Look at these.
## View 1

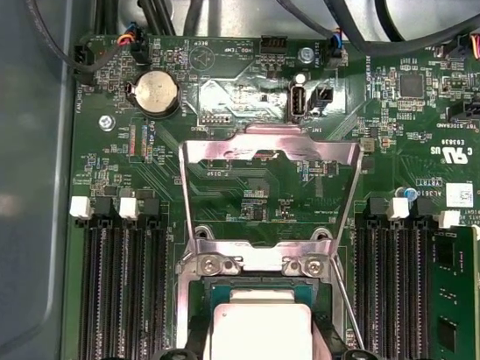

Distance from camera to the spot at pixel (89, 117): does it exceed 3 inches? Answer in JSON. {"answer": true}
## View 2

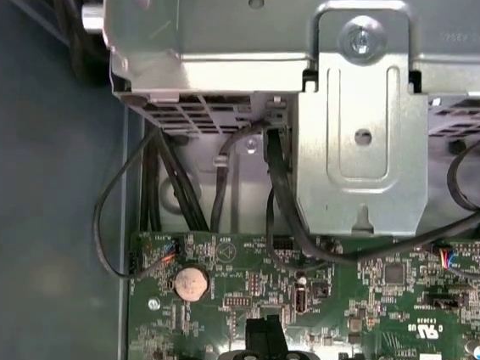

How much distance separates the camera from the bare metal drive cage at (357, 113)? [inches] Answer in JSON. {"answer_in": 4.9}
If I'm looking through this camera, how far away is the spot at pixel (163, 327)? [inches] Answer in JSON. {"answer_in": 8.1}
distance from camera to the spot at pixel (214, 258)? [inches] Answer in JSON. {"answer_in": 8.1}
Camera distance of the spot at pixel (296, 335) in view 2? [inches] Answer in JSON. {"answer_in": 7.9}
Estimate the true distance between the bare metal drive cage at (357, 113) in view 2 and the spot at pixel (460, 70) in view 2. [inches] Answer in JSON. {"answer_in": 1.7}
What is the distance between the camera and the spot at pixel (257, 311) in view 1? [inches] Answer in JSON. {"answer_in": 5.8}
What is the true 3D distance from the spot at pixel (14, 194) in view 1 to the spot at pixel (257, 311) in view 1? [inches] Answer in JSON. {"answer_in": 4.2}
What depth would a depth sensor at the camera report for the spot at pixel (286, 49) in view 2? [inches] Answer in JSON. {"answer_in": 5.1}
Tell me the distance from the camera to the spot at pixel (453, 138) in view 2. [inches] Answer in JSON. {"answer_in": 8.2}
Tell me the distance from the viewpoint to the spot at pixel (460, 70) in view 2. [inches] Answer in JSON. {"answer_in": 5.0}
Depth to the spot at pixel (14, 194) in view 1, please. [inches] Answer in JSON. {"answer_in": 5.0}
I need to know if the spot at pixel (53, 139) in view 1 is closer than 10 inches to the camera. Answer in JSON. {"answer": true}
